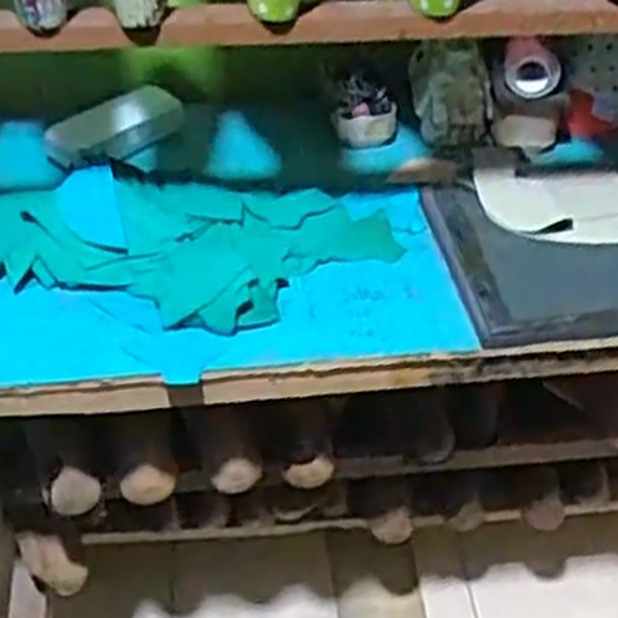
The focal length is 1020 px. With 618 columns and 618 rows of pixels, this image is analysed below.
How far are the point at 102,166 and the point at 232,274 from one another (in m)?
0.156

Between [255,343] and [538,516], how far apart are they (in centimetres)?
54.7

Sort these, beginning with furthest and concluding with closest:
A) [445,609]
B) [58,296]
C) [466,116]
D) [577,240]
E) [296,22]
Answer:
1. [445,609]
2. [466,116]
3. [577,240]
4. [58,296]
5. [296,22]

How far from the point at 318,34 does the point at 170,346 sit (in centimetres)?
28.2

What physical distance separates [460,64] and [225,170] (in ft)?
0.899

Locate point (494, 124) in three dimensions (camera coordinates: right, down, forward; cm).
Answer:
(20.3, -20.1, 110.7)

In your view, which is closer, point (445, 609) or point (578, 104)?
point (578, 104)

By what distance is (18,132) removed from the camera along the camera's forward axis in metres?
0.988

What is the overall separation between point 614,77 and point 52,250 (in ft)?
2.067

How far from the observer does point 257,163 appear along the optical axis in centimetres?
107.4

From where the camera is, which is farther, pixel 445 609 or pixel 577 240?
pixel 445 609

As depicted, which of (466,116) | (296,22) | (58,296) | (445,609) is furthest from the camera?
(445,609)

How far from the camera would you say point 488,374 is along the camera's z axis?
0.907 m

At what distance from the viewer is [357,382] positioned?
887mm

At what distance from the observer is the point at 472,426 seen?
1059 mm

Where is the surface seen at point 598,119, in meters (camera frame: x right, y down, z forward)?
(0.324, -0.213, 1.131)

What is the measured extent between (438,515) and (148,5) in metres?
0.712

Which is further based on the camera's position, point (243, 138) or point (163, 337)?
point (243, 138)

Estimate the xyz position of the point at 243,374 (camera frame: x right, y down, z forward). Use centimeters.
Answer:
(-5.4, 5.4, 85.0)

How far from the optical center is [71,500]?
37.97 inches

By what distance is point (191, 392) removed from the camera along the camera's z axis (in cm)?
85.8

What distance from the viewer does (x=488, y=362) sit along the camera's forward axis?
2.935ft

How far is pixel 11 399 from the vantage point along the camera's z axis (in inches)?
32.57
